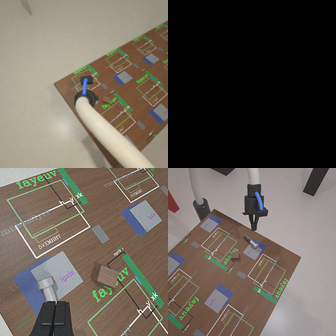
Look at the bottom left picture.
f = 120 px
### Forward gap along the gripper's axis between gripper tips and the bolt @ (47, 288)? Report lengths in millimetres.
97 millimetres

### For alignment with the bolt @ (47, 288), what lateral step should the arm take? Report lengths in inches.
left 1.0 inches

